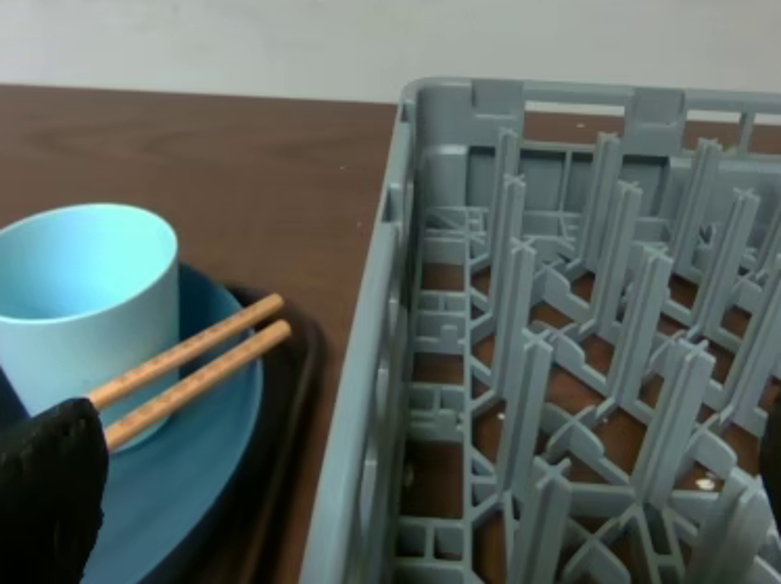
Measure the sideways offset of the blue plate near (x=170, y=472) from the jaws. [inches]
Left 4.0 in
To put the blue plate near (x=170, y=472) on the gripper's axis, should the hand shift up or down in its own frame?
Down
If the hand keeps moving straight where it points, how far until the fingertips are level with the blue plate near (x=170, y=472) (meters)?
Around 0.132 m
